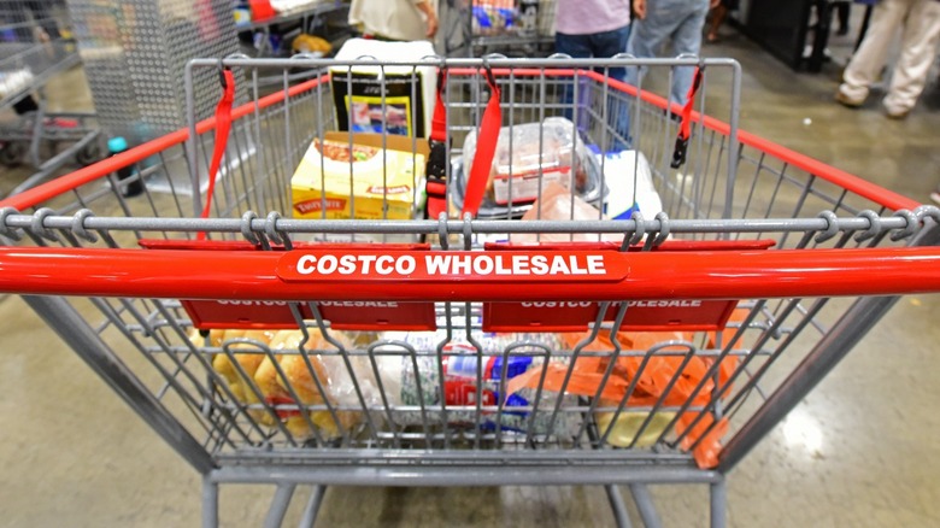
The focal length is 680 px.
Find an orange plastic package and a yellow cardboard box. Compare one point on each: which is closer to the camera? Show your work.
Orange plastic package: at (647, 385), depth ≈ 73.7 cm
Yellow cardboard box: at (359, 177), depth ≈ 106.9 cm
Comparison: 73.7 < 106.9
Answer: orange plastic package
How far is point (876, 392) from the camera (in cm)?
124.9
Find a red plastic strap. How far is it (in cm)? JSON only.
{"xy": [219, 136], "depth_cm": 83.0}
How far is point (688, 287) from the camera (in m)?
0.50
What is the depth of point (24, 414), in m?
1.21
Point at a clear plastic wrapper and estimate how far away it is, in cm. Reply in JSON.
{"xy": [532, 165], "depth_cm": 111.8}
